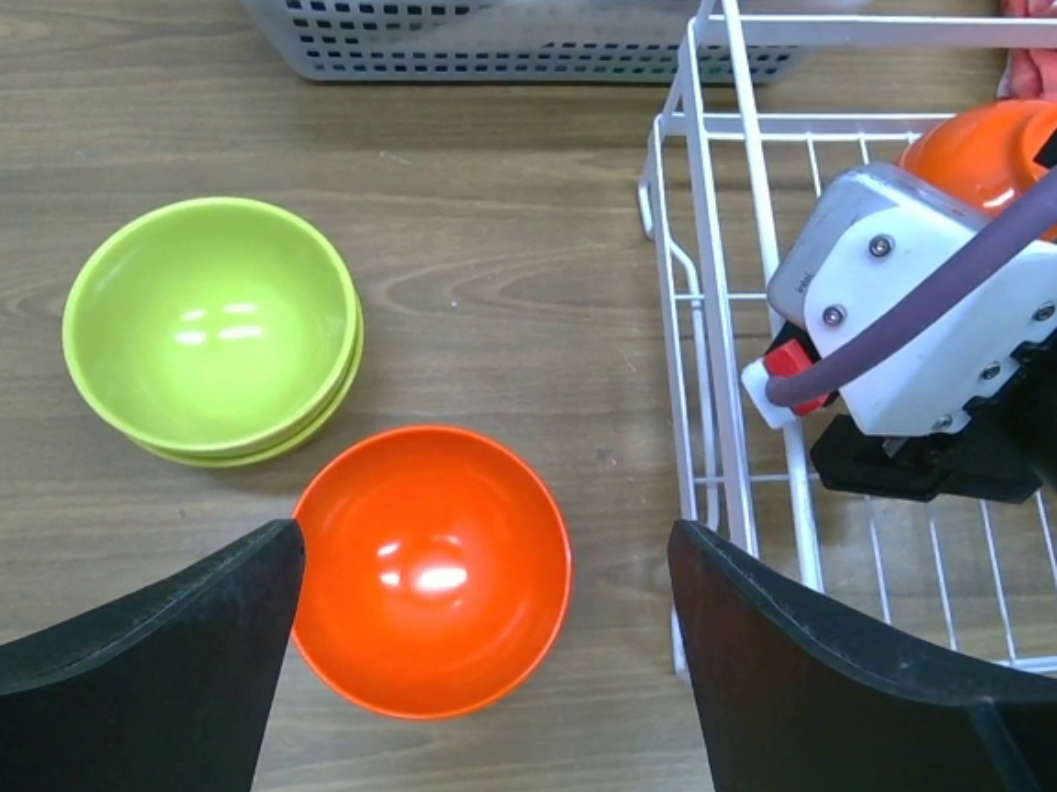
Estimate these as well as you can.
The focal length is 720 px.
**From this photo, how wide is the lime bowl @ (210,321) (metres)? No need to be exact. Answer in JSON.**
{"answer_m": 0.11}

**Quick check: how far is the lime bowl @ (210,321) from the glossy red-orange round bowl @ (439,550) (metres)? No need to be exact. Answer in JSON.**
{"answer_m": 0.14}

